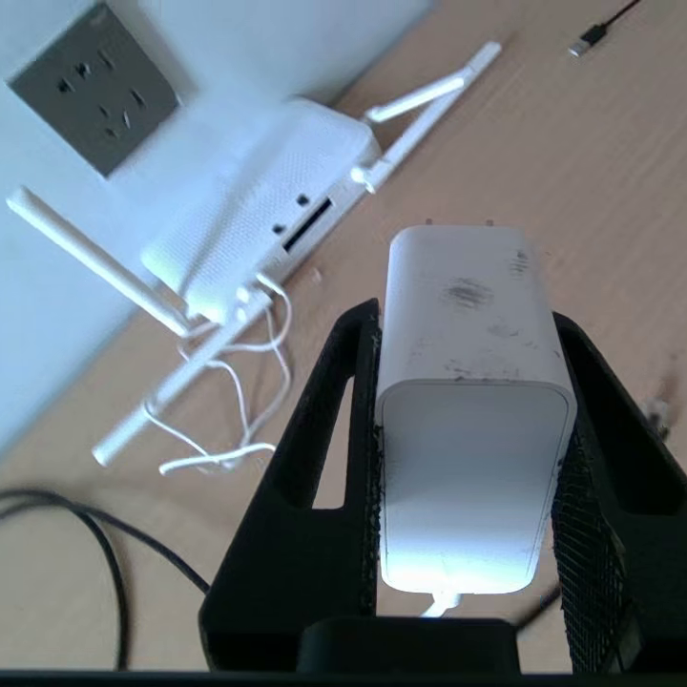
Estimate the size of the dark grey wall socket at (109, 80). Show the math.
True span ≈ 8.4 cm
Edge pixels: (56, 131), (143, 50)
Span in pixels = √((143 - 56)² + (131 - 50)²) = 119 px
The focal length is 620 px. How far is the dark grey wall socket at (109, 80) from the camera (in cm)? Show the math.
Distance from the camera = focal length · true span / span in pixels = 620 · 8.4 / 119 = 43.8 cm
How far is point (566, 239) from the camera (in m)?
0.402
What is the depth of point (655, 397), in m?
0.338
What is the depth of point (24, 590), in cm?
44.2
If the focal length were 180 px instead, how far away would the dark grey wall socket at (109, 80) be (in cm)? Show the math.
Distance from the camera = focal length · true span / span in pixels = 180 · 8.4 / 119 = 12.7 cm
